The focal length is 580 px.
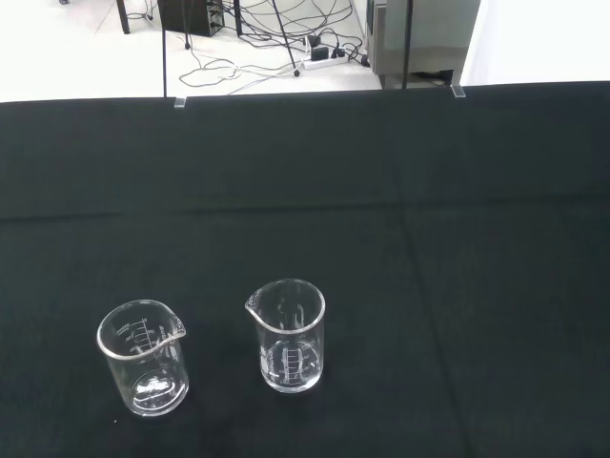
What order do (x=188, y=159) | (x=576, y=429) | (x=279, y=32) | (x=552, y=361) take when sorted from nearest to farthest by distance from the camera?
(x=576, y=429) → (x=552, y=361) → (x=188, y=159) → (x=279, y=32)

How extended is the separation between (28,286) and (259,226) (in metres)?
0.289

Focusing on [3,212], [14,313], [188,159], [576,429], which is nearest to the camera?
[576,429]

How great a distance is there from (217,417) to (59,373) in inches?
7.00

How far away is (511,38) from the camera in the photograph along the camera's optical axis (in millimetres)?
1621

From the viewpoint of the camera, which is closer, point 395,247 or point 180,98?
point 395,247

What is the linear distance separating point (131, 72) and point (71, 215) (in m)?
1.945

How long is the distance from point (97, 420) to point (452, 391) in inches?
13.58

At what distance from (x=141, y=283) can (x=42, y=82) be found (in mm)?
2157

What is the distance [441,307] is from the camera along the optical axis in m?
0.663

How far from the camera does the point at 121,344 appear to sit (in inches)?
22.10

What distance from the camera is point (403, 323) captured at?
2.120 ft

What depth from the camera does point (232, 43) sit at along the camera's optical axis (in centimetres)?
283.8

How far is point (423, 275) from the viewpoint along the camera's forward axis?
2.309 feet

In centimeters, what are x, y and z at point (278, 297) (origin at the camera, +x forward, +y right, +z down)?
(57.0, -2.8, 6.6)

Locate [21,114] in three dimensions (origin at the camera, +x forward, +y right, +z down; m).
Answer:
(1.026, -0.499, -0.202)

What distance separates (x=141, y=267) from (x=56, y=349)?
14.0 centimetres

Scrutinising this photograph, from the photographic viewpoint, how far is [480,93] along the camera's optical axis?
3.449 ft

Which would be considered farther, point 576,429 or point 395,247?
point 395,247

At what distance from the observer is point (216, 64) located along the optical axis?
267.1cm

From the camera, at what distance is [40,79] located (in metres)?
2.541

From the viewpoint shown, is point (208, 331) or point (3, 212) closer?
point (208, 331)

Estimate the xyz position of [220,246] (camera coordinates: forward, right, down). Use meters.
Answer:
(0.750, -0.113, 0.022)
